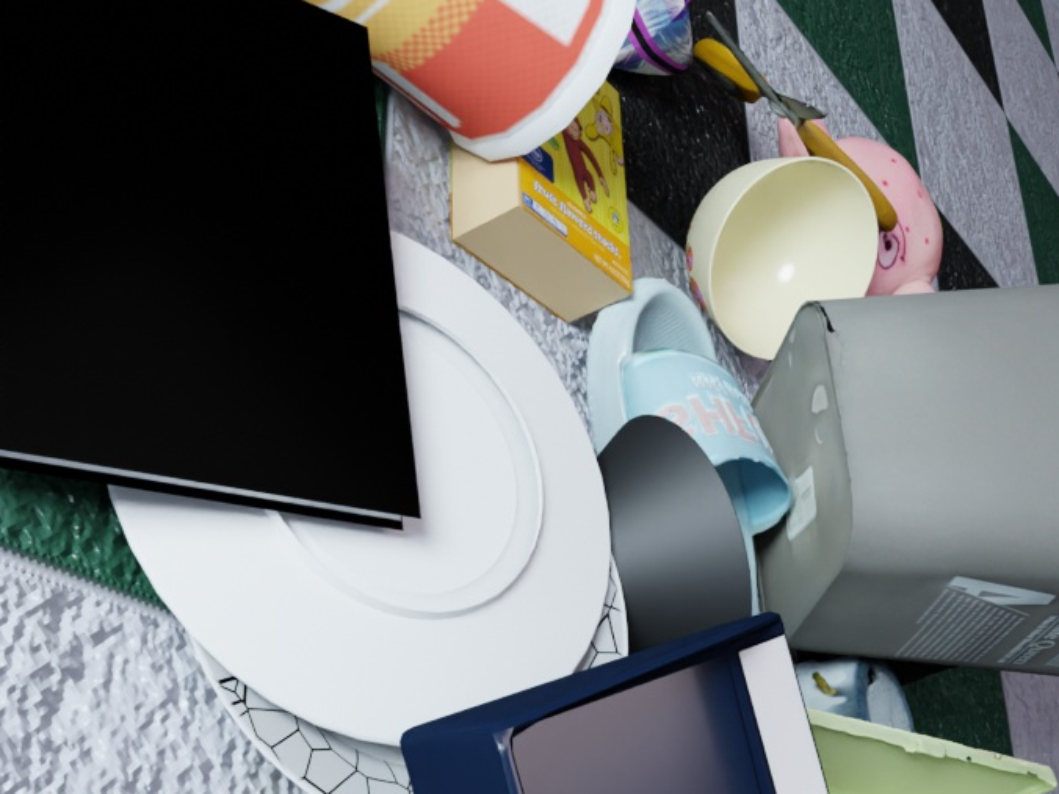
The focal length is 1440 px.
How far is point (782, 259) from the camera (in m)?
0.818
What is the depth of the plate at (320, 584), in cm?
51.4
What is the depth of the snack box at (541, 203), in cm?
70.2
